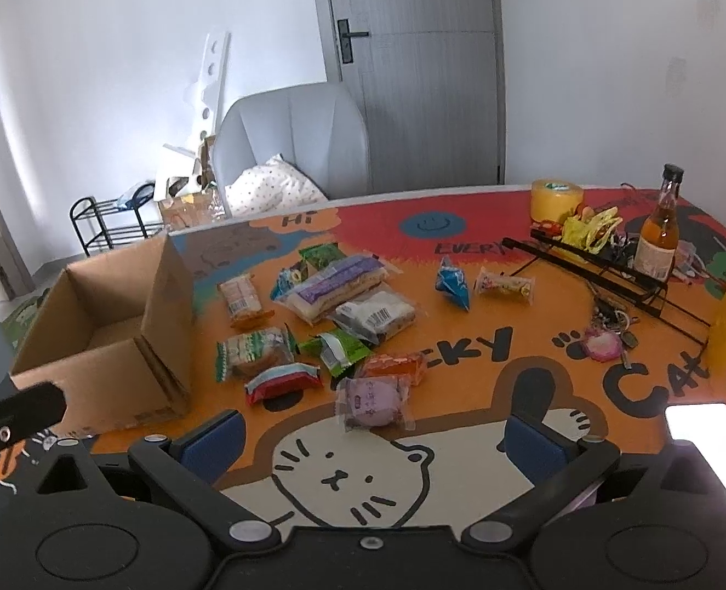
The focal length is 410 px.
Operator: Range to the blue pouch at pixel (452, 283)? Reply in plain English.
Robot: The camera sees the blue pouch at pixel (452, 283) at a depth of 410 mm.
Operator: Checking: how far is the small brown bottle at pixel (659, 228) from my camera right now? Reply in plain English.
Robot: Relative to the camera, the small brown bottle at pixel (659, 228) sits at a depth of 379 mm.
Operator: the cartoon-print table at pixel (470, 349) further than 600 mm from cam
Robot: No
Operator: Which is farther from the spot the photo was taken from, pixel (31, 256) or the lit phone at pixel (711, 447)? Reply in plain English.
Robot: Between pixel (31, 256) and the lit phone at pixel (711, 447), the one lying at greater depth is pixel (31, 256).
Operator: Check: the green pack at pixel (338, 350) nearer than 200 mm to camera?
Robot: No
